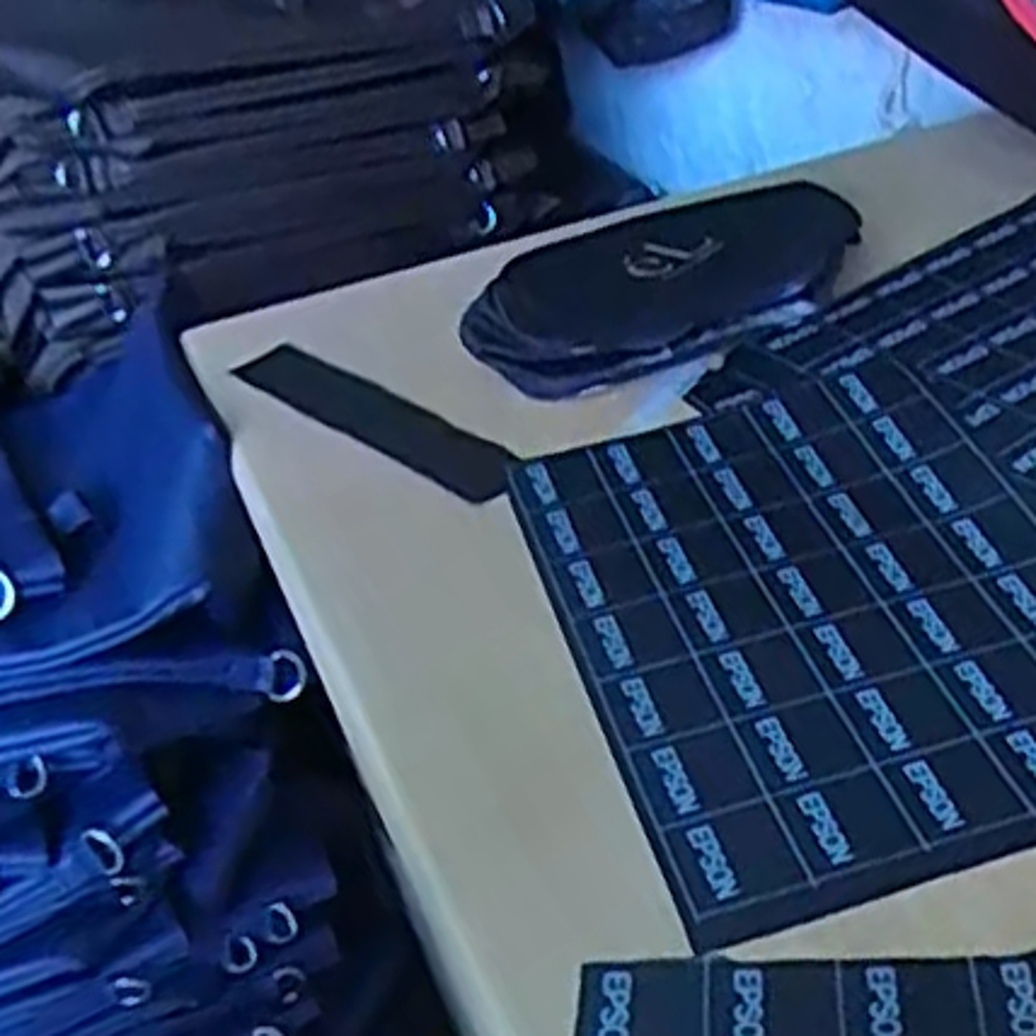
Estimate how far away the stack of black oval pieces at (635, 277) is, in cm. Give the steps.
Edges: (464, 347), (860, 228)
Real span ~ 22.8 cm
Span in pixels = sqrt((860 - 464)**2 + (347 - 228)**2) = 413 px
Focal length ~ 1400 px
Distance from the camera = focal length * real span / span in pixels = 1400 * 22.8 / 413 = 77.3 cm
